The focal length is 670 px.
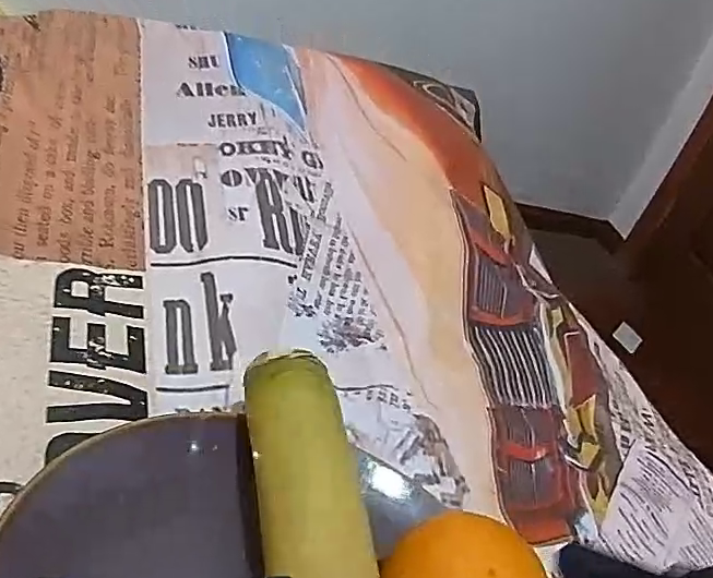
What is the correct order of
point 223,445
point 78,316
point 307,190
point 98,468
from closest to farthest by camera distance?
point 98,468
point 223,445
point 78,316
point 307,190

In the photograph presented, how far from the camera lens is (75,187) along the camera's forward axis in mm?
332

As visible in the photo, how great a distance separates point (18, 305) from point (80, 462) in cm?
9.7

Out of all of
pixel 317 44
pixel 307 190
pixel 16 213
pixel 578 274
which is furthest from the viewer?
pixel 578 274

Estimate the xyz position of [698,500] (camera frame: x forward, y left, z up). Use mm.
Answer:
(354, -213, -109)

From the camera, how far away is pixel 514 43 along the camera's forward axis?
1.55m

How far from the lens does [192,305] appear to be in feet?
1.00

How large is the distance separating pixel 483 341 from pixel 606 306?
1.68m

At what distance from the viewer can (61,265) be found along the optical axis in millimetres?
291

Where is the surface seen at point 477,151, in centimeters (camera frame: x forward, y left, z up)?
(52.2, -9.9, 11.0)

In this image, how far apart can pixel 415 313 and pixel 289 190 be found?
0.10m

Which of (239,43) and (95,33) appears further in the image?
(239,43)

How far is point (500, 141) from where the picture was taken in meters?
1.77

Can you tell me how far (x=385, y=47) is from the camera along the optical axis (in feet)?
4.62

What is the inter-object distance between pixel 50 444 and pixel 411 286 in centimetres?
21.0

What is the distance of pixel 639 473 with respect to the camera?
347 millimetres

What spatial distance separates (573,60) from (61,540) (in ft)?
5.86

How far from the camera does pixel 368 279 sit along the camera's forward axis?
0.36 meters

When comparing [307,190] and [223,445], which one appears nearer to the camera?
[223,445]

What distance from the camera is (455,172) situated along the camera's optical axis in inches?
18.57

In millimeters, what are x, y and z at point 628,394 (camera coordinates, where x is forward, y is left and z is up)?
(418, -183, -59)

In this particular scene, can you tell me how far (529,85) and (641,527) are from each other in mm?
1527

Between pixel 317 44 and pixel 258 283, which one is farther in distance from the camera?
pixel 317 44
